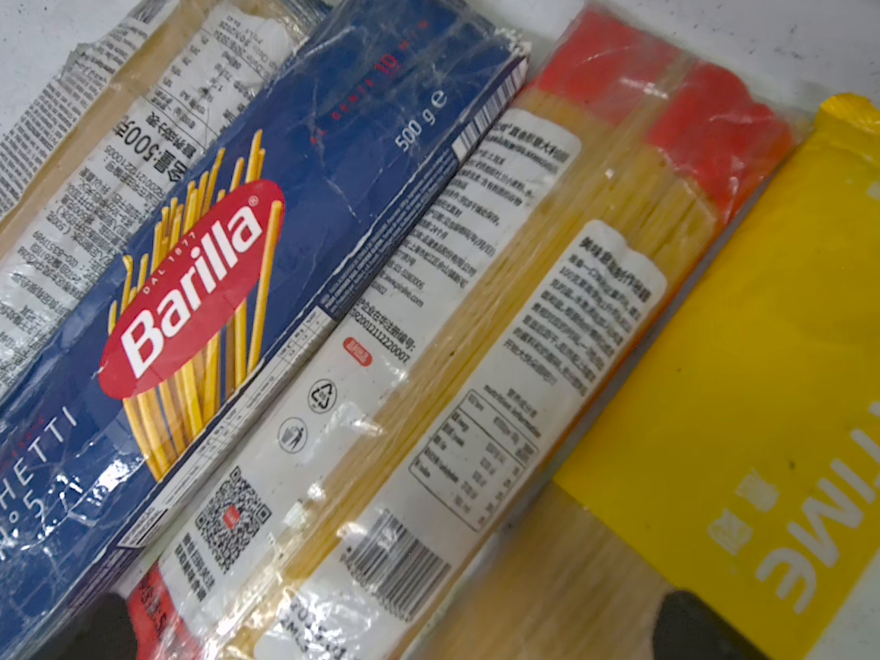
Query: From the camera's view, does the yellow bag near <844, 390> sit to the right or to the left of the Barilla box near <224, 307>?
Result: right
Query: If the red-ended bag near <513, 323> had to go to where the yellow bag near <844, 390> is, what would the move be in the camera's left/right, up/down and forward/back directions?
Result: 0.09 m to the right, 0.02 m down, 0.02 m back
